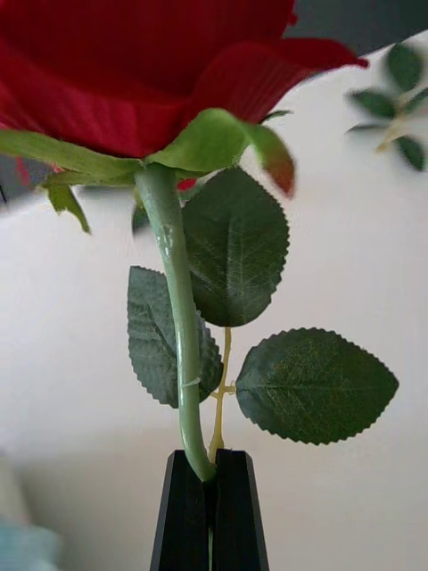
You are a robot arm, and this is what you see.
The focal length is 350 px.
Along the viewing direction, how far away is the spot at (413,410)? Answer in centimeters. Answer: 34.4 cm.
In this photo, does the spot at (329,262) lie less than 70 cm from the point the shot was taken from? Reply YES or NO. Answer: YES.
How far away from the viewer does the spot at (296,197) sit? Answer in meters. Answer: 0.368 m.
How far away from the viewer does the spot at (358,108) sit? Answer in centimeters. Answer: 37.9 cm.
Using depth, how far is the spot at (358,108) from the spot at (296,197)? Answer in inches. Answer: 4.9 in.
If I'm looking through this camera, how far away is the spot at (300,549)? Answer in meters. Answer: 0.332 m.
